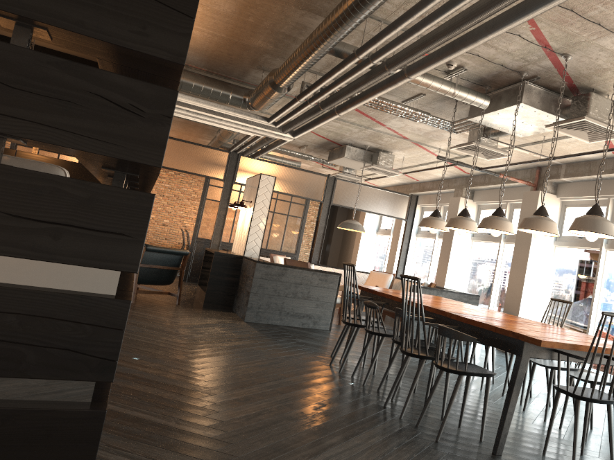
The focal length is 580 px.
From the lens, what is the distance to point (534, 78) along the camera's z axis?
5174 millimetres

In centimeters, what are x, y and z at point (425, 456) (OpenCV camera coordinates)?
(69, 135, 338)

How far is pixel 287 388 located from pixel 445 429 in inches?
52.9

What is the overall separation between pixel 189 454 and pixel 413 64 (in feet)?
10.8

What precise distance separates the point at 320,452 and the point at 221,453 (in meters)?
0.51

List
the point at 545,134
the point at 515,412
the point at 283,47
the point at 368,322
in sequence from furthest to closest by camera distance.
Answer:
the point at 545,134, the point at 283,47, the point at 368,322, the point at 515,412

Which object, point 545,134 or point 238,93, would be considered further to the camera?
point 238,93

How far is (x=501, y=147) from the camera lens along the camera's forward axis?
8240 mm

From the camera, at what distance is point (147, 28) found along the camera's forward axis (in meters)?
2.32

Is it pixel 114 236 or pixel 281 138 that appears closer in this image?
pixel 114 236

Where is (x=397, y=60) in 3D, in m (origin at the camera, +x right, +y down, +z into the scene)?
(0.71, -1.37, 4.67)

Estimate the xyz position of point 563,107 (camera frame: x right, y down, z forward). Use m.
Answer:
(2.53, -1.27, 5.43)

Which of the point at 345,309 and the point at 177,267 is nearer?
the point at 345,309

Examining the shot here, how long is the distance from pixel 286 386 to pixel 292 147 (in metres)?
8.26

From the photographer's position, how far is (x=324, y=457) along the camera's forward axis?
3.25m

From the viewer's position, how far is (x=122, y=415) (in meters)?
3.71

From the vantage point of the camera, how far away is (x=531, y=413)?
4.76 m

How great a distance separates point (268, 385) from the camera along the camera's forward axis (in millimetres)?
4798

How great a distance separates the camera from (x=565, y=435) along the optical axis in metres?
4.13

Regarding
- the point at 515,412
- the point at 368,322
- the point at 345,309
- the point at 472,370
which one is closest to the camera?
the point at 472,370

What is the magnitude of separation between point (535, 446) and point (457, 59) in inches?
138

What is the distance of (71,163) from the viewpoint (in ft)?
23.6

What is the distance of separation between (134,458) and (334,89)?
13.0ft
